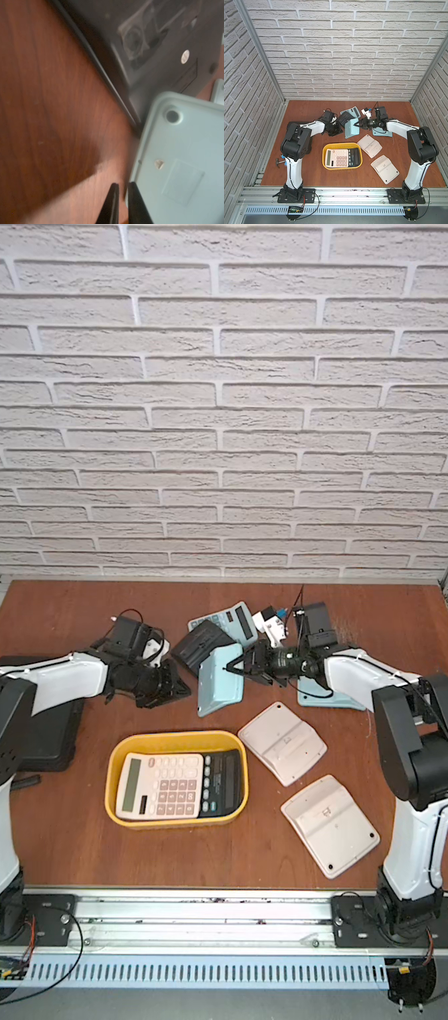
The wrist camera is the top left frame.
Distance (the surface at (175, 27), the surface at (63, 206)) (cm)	13.8
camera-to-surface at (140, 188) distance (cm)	10.6
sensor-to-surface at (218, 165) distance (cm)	8.0
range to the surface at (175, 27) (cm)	7.5
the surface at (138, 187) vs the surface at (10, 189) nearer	surface at (10, 189)
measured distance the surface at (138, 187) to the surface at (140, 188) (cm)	0.2
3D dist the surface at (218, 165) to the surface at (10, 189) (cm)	13.2
